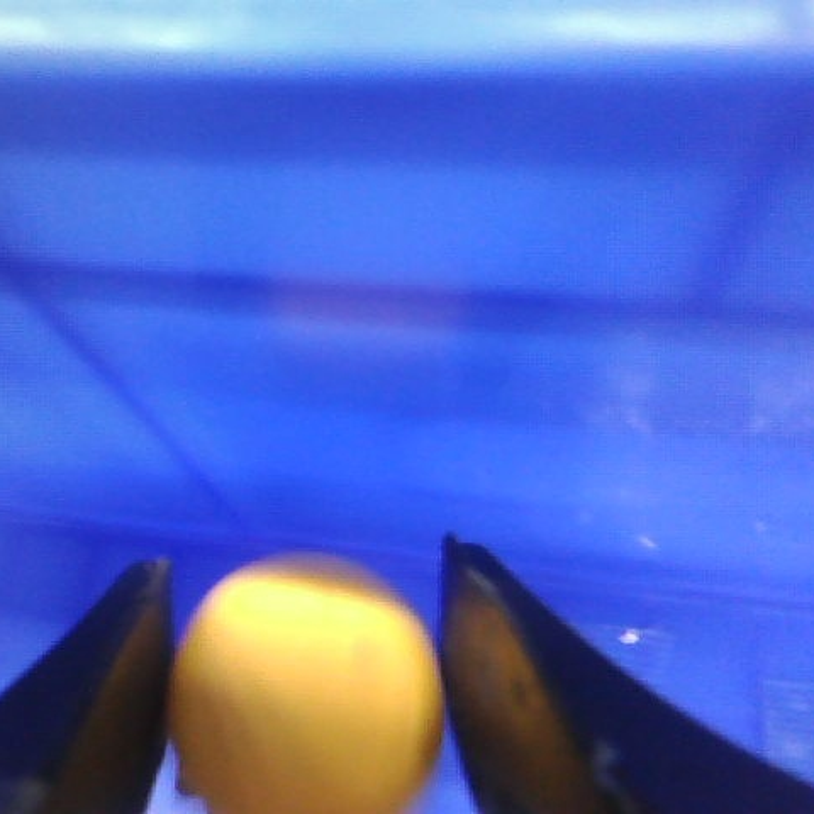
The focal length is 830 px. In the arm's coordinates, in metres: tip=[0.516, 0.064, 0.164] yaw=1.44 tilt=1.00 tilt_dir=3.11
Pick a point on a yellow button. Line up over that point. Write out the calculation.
Yellow button: pixel (309, 679)
Spot straight below the gripper: (306, 615)
Offset right in the image ~ 0.002 m
Offset up in the image ~ -0.012 m
Image right, in the arm's axes = (cos(yaw), sin(yaw)) = (cos(1.44), sin(1.44)) = (0.130, 0.991)
Image up, in the arm's axes = (-sin(yaw), cos(yaw)) = (-0.991, 0.130)
Move = offset right * image right + offset up * image up = 0.002 * (0.130, 0.991) + (-0.012) * (-0.991, 0.130) = (0.012, 0.000) m
Goal = tip + move = (0.516, 0.064) + (0.012, 0.000) = (0.528, 0.064) m
Distance to move = sqrt(0.012**2 + 0.000**2) = 0.012 m
Lined up already (within 0.02 m)? 0.012 < 0.02, so yes
